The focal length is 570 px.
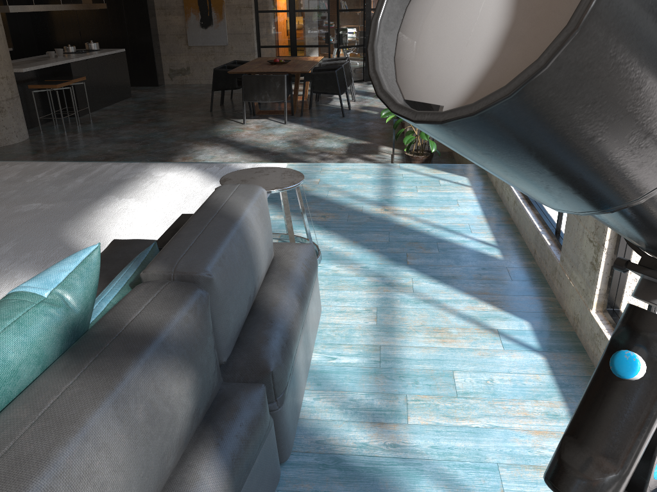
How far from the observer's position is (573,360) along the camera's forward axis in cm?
228

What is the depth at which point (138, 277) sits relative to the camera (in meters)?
1.74

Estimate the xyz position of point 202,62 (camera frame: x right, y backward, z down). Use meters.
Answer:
(-2.93, -13.22, -4.27)

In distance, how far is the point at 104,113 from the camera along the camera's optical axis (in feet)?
33.0

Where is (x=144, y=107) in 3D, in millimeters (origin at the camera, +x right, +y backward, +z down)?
(-3427, -10608, -2590)

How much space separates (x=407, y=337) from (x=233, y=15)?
1195 centimetres

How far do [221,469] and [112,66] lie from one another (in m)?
11.1

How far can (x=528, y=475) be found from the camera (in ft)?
5.71

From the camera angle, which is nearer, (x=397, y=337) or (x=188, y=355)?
(x=188, y=355)

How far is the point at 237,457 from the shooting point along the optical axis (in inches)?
54.8

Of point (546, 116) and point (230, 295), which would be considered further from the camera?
point (230, 295)

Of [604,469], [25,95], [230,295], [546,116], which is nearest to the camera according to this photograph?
[546,116]

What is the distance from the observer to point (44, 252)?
11.0ft

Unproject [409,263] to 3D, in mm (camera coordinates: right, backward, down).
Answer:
(447, -3137, 97)

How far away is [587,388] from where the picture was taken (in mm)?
495

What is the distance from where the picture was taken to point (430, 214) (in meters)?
3.83

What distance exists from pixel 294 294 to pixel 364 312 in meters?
0.65

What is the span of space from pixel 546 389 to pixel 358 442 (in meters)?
0.76

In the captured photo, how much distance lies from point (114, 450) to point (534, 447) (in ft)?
4.48

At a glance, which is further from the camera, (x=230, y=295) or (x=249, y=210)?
(x=249, y=210)

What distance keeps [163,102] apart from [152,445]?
1078 cm

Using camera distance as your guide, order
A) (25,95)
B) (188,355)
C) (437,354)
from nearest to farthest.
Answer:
(188,355) → (437,354) → (25,95)

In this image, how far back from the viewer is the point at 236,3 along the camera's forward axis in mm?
12637
